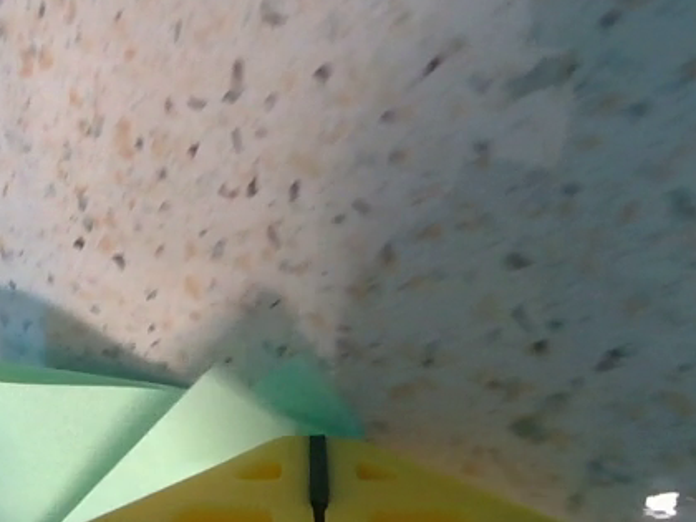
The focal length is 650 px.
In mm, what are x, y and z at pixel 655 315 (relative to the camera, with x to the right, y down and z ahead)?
(35, 6, 75)

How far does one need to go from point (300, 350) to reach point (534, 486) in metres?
0.036

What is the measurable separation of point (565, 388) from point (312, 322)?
0.034 m

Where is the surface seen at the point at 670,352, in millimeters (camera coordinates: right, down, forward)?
(36, 10, 76)

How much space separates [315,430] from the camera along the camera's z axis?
9.9 centimetres

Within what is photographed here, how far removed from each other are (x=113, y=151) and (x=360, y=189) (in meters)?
0.040

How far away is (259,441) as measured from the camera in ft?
0.328

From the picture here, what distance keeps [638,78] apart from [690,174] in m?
0.011

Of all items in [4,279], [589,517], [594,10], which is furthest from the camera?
[4,279]

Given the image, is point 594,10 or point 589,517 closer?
point 594,10

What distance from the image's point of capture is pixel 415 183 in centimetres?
8.0

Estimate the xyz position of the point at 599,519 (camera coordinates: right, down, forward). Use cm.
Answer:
(3.2, 3.3, 8.6)

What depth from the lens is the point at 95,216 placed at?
4.03 inches

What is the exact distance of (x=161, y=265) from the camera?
0.100 meters

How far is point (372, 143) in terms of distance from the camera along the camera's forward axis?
0.081m

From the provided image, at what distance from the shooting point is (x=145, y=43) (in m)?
0.088

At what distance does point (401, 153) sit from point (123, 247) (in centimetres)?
4.9

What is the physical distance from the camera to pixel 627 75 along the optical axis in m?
0.068

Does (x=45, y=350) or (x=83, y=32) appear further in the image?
(x=45, y=350)

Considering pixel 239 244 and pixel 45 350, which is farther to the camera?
pixel 45 350

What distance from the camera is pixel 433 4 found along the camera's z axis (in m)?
0.072

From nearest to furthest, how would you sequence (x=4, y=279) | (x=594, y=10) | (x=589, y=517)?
(x=594, y=10) < (x=589, y=517) < (x=4, y=279)

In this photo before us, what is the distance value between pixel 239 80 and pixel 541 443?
0.061 m
